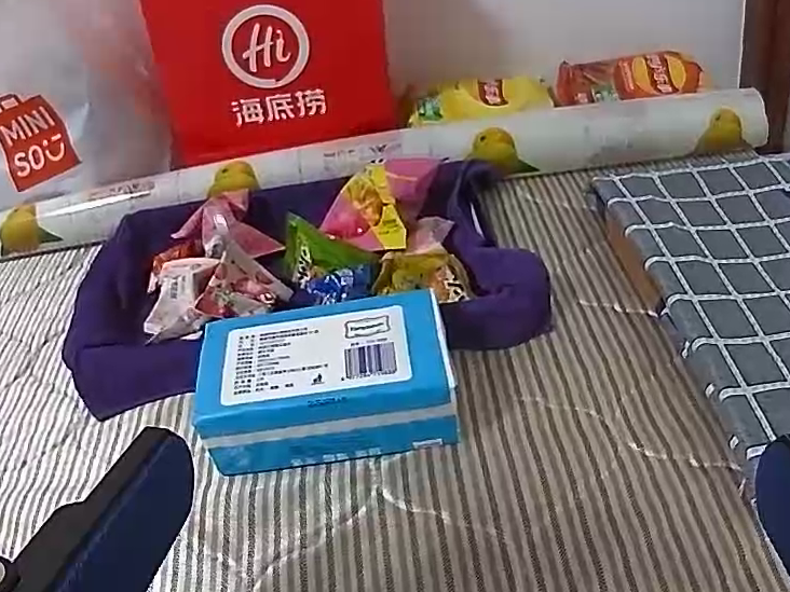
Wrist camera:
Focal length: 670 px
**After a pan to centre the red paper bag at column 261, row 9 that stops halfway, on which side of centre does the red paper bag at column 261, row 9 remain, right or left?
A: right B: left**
B

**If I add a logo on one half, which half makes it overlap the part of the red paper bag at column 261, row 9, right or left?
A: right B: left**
B

